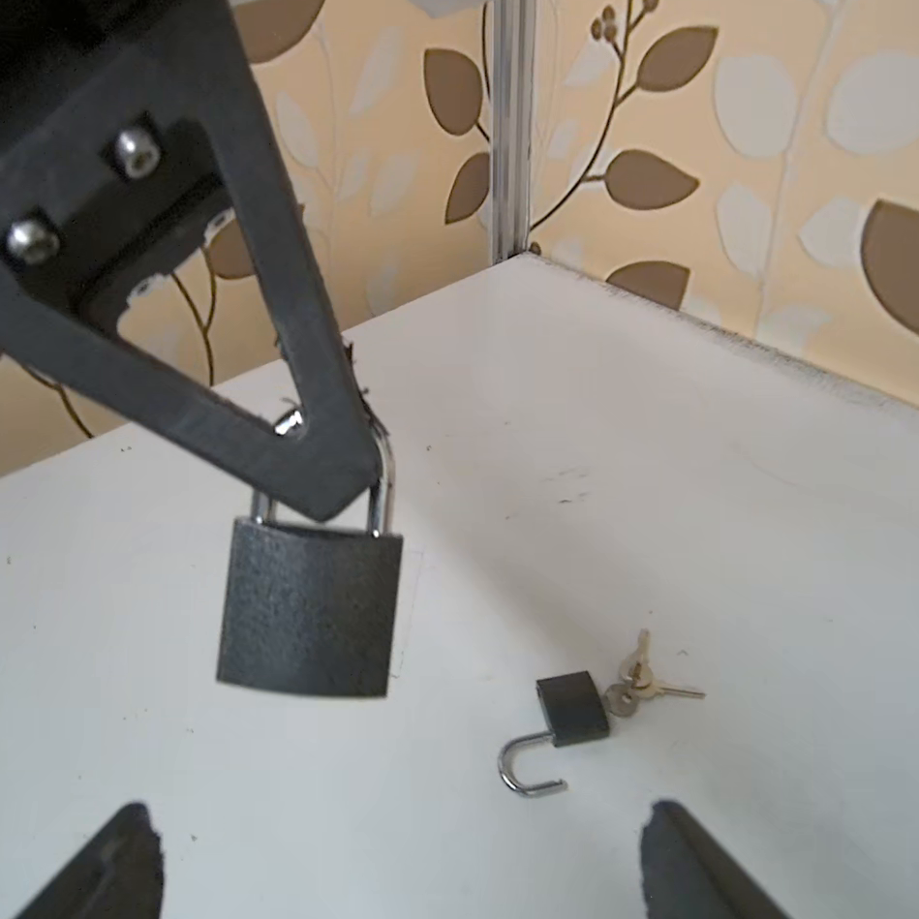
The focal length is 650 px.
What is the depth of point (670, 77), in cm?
59.5
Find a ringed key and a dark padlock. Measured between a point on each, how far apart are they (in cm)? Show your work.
Ringed key: at (642, 688), depth ≈ 34.4 cm
Dark padlock: at (308, 617), depth ≈ 11.7 cm
Difference in the image plane ≈ 16.5 cm
Depth difference = 34.4 − 11.7 = 22.7 cm
Distance = √(difference in the image plane² + depth difference²) = √(16.5² + 22.7²) = 28.1 cm
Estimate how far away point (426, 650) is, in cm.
37.4
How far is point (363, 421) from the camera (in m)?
0.116
